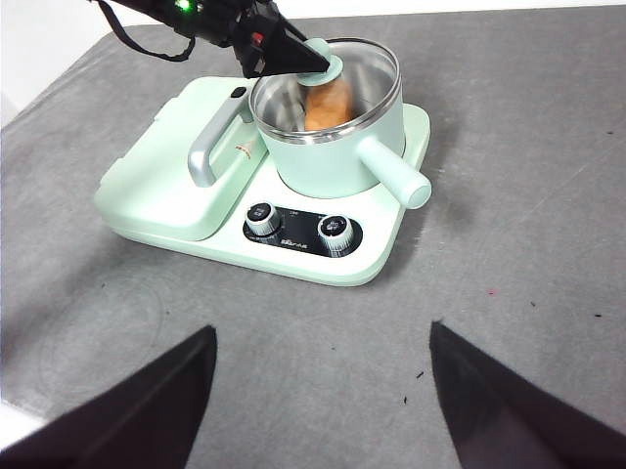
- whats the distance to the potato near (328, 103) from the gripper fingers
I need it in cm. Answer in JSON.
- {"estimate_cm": 35.6}
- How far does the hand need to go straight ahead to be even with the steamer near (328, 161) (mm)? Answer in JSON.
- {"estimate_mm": 326}
